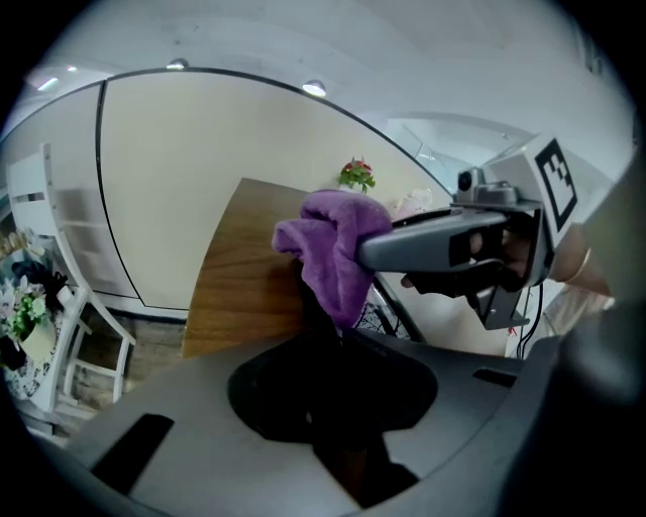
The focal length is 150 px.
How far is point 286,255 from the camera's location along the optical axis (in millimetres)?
180

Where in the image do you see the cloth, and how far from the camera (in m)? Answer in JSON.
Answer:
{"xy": [339, 247], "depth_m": 0.098}

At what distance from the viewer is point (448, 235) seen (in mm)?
73

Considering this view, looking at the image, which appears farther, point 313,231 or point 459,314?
point 459,314

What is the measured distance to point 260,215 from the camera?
0.235 meters

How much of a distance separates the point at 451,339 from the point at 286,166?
20.65 inches

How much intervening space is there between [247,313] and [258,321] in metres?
0.011

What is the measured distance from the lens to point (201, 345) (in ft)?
0.245

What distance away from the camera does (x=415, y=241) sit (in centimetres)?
8.4

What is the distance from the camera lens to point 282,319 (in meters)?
0.116

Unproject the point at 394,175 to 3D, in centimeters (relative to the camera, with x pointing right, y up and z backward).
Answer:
(25.9, 31.0, -51.5)

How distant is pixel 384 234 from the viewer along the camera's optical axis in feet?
0.325

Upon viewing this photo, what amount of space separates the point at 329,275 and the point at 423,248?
62 millimetres

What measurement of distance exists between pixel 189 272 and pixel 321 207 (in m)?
0.616

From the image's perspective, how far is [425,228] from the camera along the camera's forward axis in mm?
82

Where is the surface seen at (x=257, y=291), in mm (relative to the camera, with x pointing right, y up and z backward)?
(-62, -32, -128)

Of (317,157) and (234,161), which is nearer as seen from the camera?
(234,161)

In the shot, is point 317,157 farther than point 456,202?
Yes
